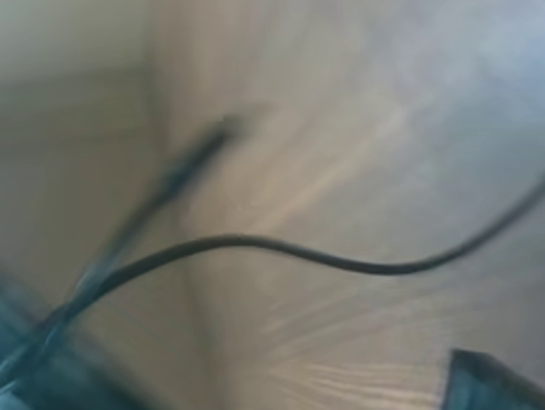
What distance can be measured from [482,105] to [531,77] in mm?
30

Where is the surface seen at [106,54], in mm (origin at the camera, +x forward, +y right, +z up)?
(910, -259, 234)

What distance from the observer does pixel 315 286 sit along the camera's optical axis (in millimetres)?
483

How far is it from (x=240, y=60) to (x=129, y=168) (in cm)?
43.8

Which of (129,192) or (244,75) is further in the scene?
(129,192)

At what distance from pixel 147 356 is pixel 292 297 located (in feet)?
1.380

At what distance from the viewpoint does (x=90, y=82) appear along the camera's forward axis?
3.097 ft

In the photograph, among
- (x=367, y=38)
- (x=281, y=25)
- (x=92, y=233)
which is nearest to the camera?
(x=367, y=38)

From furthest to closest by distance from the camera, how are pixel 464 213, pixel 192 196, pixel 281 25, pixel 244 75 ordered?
1. pixel 192 196
2. pixel 244 75
3. pixel 281 25
4. pixel 464 213

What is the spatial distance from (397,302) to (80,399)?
0.229 m

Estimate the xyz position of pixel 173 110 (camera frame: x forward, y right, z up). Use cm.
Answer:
(82.3, -13.8, 13.1)

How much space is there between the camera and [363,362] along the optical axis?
42.9 cm

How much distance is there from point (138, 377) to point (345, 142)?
1.983ft

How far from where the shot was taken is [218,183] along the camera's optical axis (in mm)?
688

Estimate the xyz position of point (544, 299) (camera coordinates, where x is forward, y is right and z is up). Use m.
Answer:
(0.262, 0.111, -0.038)

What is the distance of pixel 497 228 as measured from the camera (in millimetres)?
278

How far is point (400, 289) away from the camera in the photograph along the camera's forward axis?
0.365m

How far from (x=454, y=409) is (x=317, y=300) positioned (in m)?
0.390

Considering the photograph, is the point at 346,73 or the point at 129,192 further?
the point at 129,192

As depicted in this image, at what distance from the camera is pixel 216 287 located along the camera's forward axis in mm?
790

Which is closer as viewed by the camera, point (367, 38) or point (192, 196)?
point (367, 38)

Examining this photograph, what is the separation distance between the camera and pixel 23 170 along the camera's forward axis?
886mm

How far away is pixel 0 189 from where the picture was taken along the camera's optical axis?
0.871 m
